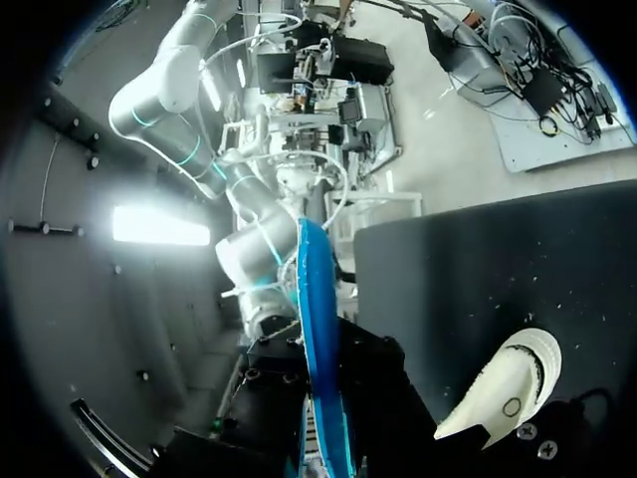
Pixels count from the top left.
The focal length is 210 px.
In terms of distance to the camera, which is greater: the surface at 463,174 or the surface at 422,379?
the surface at 463,174
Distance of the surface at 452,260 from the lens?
24.0 centimetres
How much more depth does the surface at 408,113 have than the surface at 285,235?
95.7 centimetres
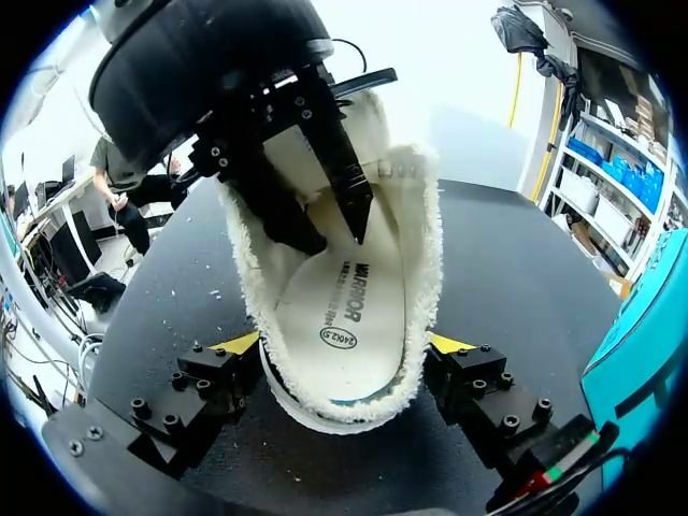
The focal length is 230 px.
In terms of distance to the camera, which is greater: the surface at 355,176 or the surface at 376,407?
the surface at 355,176
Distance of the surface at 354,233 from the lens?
14.6 centimetres
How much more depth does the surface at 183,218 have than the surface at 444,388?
15.3 centimetres
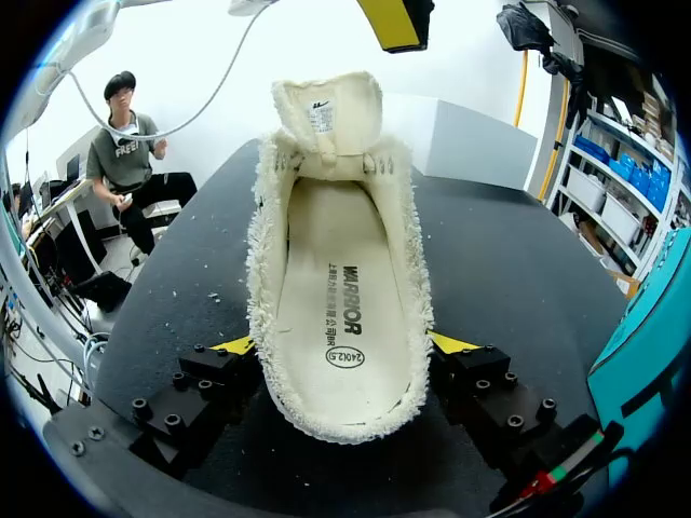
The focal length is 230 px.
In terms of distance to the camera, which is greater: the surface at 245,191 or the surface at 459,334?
the surface at 245,191
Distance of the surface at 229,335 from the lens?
12.1 centimetres
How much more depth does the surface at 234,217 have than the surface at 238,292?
7.8 centimetres
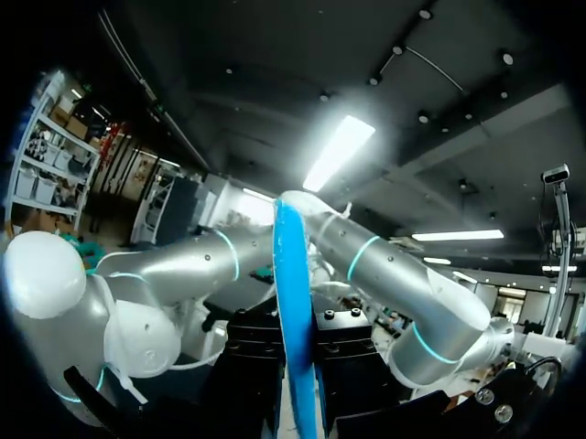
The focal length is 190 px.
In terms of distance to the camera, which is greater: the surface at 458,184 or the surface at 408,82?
the surface at 458,184
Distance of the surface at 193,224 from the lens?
171.9 centimetres
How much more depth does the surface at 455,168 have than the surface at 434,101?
71.5 centimetres
